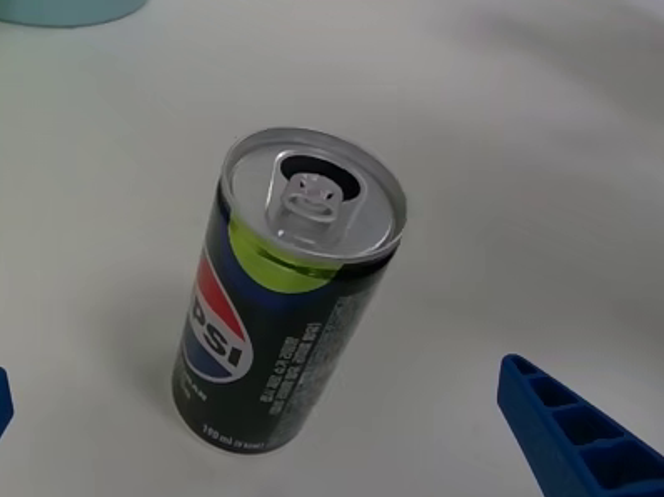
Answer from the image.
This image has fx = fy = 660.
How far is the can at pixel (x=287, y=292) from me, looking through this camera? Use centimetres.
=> 16.8
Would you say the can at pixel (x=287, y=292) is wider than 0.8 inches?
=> yes
